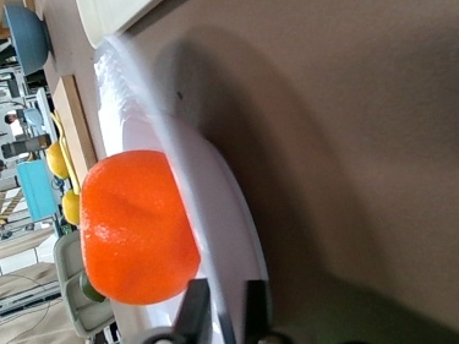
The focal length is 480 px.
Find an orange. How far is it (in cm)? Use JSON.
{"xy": [141, 255], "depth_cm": 19.8}
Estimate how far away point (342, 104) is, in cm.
13.1
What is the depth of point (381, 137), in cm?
12.0
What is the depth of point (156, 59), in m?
0.28
